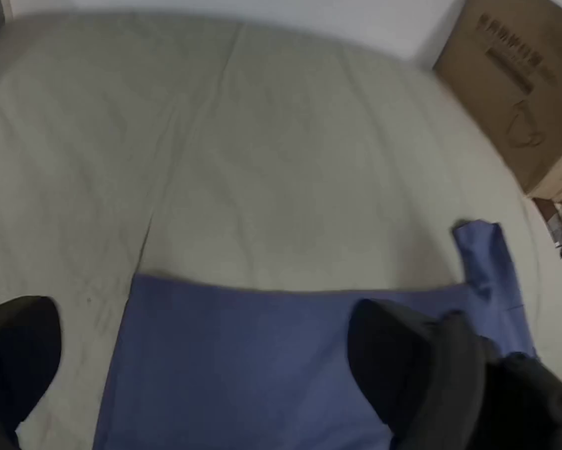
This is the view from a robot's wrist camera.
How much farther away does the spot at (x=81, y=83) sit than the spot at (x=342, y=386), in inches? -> Looks like 3.1 in.
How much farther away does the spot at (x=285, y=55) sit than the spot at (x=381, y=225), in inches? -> Looks like 7.2 in.
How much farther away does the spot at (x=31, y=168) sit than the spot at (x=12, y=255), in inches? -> Looks like 1.8 in.
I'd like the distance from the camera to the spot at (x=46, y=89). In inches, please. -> Roughly 11.3 in from the viewpoint.
